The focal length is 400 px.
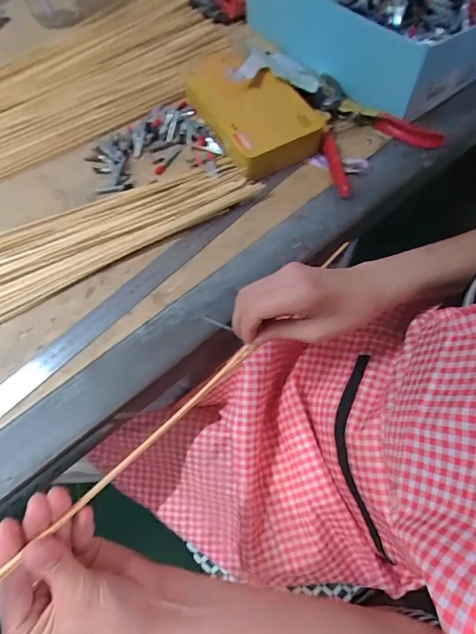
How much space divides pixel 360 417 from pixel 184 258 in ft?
0.81

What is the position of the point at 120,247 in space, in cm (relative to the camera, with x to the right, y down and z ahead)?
(-12.9, -7.7, 43.9)

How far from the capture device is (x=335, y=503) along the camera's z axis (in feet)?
1.34

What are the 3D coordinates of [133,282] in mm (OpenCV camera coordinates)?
(-113, -37, 430)

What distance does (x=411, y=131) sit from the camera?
0.49 meters

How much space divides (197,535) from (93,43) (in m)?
0.70

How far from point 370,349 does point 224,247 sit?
0.19 metres

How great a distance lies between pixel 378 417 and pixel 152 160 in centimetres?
39.6

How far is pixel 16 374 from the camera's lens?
0.40m

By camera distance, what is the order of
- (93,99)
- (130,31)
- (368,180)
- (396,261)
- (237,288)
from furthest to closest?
(130,31)
(93,99)
(368,180)
(237,288)
(396,261)

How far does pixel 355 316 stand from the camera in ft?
1.10

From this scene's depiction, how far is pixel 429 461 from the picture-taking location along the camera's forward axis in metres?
0.27

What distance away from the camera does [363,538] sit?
1.328ft

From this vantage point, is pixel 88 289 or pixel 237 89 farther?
pixel 237 89

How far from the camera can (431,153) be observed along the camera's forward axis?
0.49m

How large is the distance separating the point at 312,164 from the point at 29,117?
371 mm

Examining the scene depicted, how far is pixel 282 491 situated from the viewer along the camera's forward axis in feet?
1.44

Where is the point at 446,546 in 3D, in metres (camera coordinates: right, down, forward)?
(0.116, 0.127, 0.222)

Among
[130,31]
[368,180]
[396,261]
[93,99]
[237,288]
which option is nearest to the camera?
[396,261]

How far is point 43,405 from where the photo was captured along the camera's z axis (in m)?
0.38

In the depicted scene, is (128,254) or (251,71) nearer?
(128,254)

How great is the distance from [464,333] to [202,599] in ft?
0.90

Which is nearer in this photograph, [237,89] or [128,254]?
[128,254]
